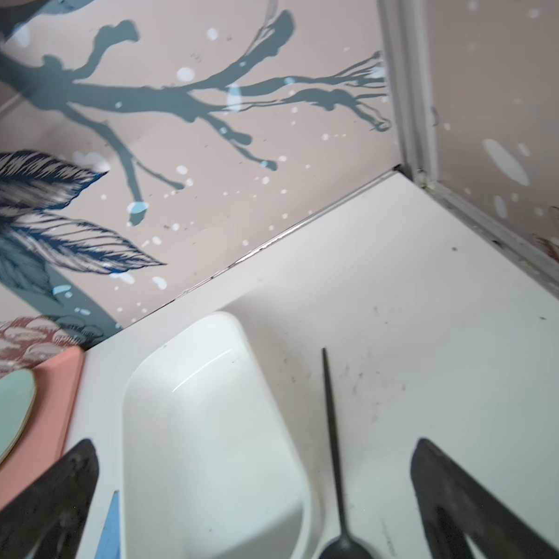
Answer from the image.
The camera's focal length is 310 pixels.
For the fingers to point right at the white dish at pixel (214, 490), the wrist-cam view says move down.
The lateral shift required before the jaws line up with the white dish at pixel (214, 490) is 4 centimeters to the left.
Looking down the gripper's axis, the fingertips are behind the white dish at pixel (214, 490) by 13 centimeters.
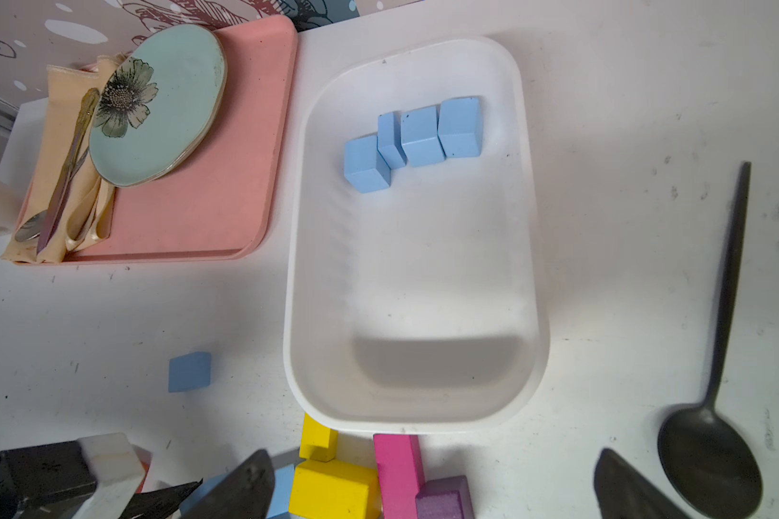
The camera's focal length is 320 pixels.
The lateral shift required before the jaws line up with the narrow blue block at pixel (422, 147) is 1 centimeter to the left.
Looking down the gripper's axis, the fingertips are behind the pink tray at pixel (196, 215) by 27 centimeters.
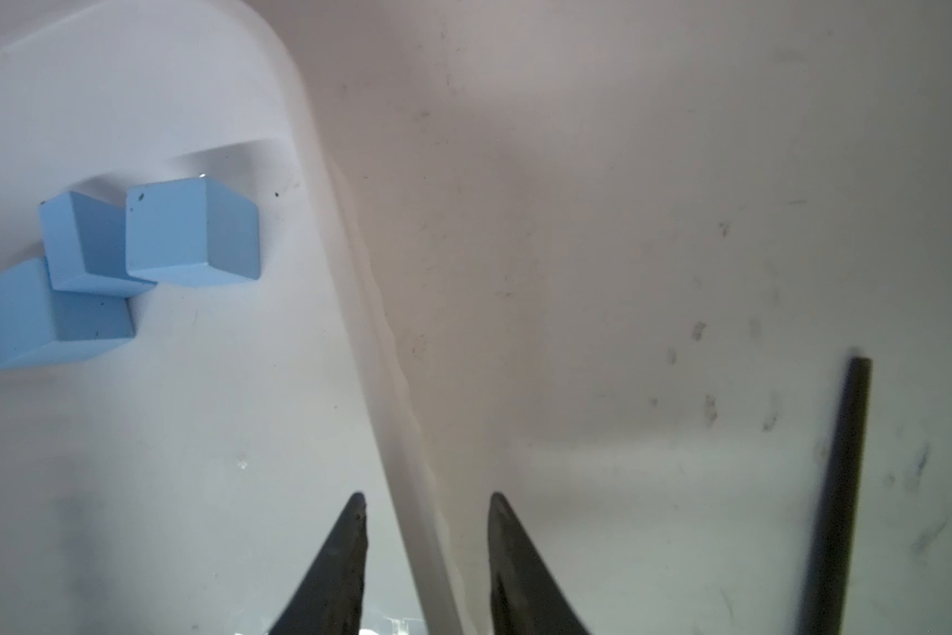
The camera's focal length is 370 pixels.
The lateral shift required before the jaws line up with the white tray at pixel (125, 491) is 12 centimeters to the left.
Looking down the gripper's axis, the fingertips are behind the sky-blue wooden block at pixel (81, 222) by 6 centimeters.
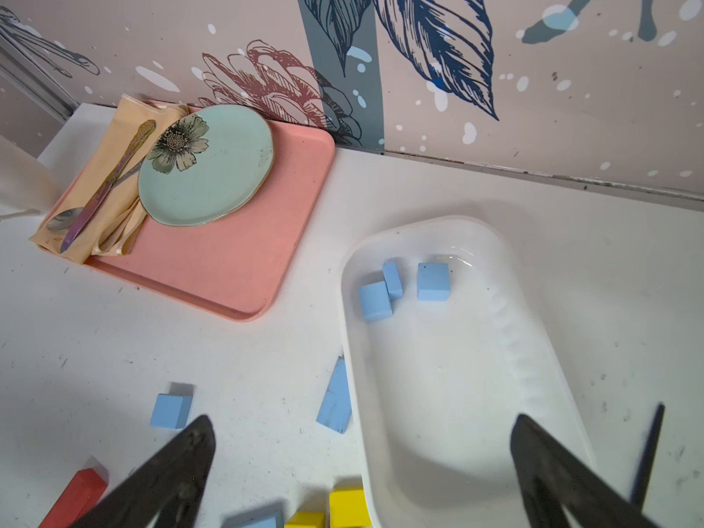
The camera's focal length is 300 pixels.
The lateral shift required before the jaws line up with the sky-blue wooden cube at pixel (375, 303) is 1 centimeter to the right.
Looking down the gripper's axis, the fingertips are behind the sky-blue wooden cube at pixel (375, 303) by 19 centimeters.
